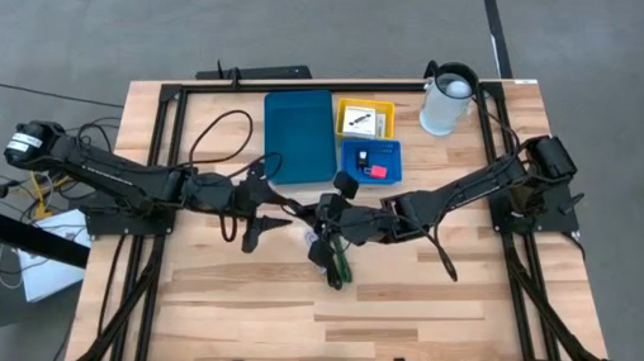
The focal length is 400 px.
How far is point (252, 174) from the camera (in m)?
0.778
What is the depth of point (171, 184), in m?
0.757
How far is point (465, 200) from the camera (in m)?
0.676
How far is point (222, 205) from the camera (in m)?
0.784
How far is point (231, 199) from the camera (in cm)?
78.9
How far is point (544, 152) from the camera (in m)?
0.672
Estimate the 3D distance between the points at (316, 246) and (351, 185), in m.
0.151
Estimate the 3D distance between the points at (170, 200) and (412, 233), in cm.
44.4
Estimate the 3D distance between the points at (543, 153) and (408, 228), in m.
0.257
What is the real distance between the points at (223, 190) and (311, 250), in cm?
19.5
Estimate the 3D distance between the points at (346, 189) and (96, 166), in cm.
45.9
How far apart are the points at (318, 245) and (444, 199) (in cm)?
24.3
